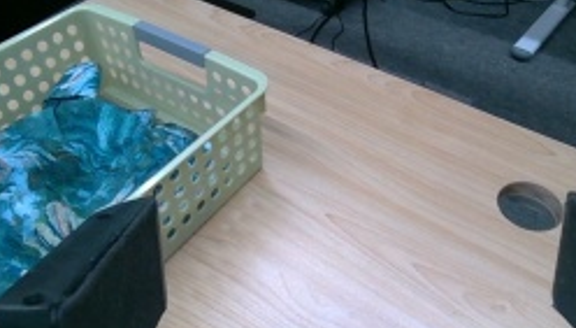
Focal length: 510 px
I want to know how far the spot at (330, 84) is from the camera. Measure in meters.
0.49 m

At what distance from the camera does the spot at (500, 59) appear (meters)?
1.62 m

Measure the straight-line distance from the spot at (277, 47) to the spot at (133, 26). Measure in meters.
0.17 m

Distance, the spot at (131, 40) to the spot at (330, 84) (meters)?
0.19 m

